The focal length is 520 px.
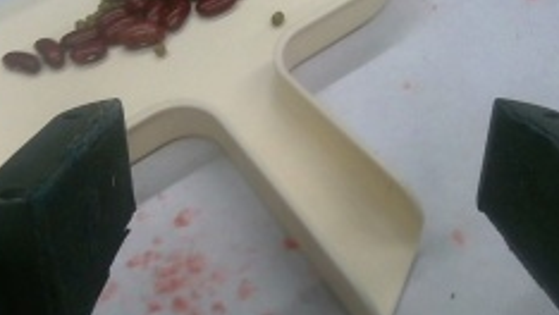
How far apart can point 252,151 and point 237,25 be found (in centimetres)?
6.1

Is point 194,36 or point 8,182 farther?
point 194,36

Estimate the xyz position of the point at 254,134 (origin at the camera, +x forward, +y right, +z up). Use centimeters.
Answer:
(16.4, -0.8, 0.7)

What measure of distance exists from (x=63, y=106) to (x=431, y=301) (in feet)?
0.434

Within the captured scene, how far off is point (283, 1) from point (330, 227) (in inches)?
3.63

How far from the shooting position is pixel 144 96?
175 millimetres

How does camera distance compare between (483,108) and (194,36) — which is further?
(194,36)

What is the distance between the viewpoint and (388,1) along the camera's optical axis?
18.9 cm

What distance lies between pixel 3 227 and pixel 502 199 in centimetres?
8.8

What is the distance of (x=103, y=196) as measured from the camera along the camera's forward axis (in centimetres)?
9.0

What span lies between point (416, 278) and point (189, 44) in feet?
0.363

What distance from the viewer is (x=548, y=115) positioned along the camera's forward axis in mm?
97

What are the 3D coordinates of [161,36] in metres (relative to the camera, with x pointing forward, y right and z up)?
(0.185, -0.042, 0.043)

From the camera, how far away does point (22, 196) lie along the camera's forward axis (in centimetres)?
6.9

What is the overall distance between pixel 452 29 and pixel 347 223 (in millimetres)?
82

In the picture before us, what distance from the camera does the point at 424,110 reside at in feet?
0.535

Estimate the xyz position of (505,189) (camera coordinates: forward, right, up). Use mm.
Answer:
(101, 44, -6)

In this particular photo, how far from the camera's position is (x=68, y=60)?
0.186 metres

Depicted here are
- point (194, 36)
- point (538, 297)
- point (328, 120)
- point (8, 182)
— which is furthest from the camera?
point (194, 36)

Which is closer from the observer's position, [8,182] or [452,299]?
[8,182]

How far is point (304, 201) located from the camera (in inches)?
5.90

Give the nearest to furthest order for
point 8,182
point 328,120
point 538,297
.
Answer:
point 8,182, point 538,297, point 328,120

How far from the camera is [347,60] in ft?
0.577
